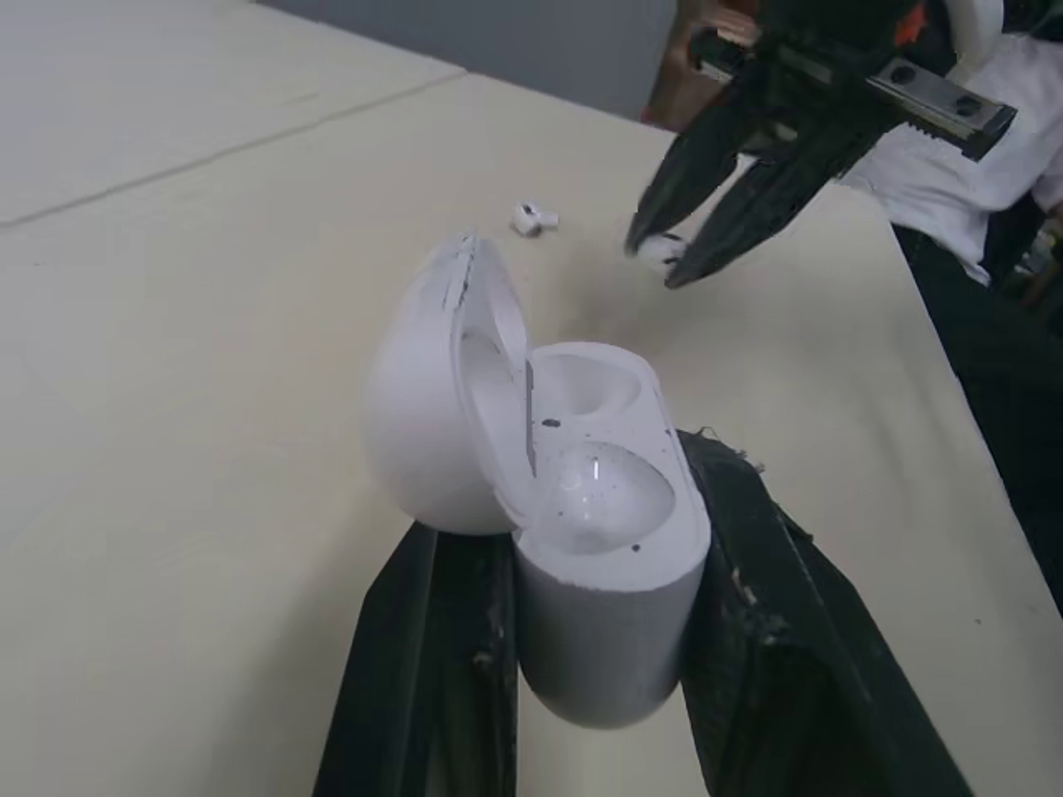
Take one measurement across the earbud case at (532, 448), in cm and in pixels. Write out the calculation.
Physical span ≈ 4.9 cm
Edges: (412, 284), (680, 649)
Span in the image = √((680 - 412)² + (649 - 284)²) = 453 px
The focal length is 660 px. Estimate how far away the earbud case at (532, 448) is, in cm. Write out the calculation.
Distance = focal length × physical span / span in the image = 660 × 4.9 / 453 = 7.1 cm
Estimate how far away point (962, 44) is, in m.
0.191
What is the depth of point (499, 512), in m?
0.063
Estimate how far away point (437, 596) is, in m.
0.061
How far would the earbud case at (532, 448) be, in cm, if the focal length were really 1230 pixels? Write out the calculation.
Distance = focal length × physical span / span in the image = 1230 × 4.9 / 453 = 13.3 cm
